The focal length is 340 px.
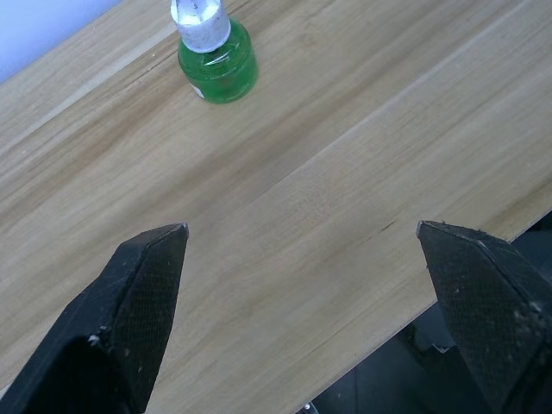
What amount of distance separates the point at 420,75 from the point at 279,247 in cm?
13.6

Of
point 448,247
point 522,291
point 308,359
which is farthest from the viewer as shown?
point 308,359

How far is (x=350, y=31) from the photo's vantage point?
0.223 meters

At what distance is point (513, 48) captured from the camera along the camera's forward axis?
203mm

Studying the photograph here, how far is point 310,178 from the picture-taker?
198 millimetres

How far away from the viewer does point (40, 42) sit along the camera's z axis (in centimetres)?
22.6

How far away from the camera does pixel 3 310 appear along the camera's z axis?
0.656ft

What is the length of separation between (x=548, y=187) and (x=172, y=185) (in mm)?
212

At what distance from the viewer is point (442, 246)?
9.0 cm

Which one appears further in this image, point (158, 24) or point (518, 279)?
point (158, 24)

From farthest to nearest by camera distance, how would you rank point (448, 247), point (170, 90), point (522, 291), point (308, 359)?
point (170, 90)
point (308, 359)
point (448, 247)
point (522, 291)

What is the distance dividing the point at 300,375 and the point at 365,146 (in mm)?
131

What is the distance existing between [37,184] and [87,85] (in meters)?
0.078

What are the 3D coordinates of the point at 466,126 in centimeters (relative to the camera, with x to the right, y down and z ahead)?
(11.0, -4.6, 19.4)

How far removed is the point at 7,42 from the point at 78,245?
0.140 metres

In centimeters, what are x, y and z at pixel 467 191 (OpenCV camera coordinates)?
(10.5, -0.8, 18.4)

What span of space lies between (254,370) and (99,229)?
0.124m

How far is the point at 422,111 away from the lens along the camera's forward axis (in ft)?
0.657

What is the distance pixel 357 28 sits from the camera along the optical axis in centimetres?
22.3

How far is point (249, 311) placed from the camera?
7.20 inches

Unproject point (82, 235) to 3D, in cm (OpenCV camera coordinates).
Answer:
(-11.9, 1.8, 20.7)

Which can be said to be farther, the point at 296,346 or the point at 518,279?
the point at 296,346

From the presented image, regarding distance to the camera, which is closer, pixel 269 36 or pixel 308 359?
pixel 308 359
